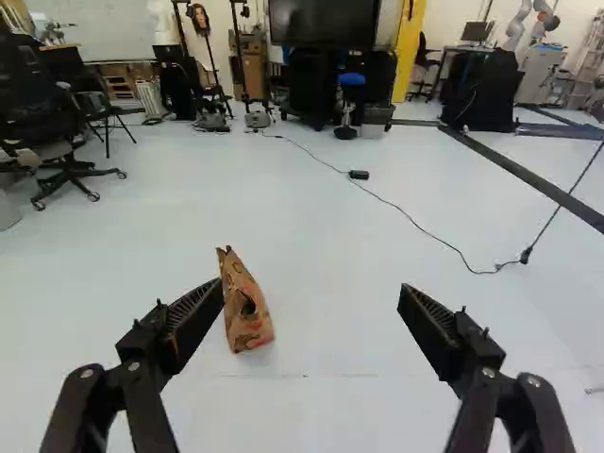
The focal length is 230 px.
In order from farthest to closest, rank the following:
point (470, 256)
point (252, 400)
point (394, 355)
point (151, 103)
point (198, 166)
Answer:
point (151, 103)
point (198, 166)
point (470, 256)
point (394, 355)
point (252, 400)

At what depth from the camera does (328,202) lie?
1.862 m

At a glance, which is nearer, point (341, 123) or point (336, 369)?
point (336, 369)

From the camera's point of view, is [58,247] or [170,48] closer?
[58,247]

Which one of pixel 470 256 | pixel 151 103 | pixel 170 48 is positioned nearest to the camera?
pixel 470 256

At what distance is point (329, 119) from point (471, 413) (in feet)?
12.547

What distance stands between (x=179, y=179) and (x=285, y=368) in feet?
6.701

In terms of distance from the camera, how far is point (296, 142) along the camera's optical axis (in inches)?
118.16

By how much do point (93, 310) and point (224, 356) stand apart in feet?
2.477

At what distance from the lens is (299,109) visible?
3.424 metres

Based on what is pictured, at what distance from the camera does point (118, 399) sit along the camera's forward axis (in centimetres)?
10.2

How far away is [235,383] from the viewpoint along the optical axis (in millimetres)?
876

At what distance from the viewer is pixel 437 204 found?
1.859 meters

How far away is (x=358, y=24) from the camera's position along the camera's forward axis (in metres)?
2.482

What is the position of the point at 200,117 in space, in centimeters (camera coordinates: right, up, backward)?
(-171.9, 185.1, -345.9)

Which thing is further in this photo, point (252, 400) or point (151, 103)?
point (151, 103)

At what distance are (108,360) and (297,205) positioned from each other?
1.409m

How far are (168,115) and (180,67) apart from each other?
1.176 meters

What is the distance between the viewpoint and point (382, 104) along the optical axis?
3.079m

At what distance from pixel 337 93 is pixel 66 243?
347.9 centimetres

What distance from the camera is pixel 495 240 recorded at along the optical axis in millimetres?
1523

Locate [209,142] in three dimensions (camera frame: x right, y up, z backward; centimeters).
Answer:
(-136.9, 125.5, -299.2)

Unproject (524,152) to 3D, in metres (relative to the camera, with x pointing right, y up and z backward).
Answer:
(2.684, 1.065, -2.763)
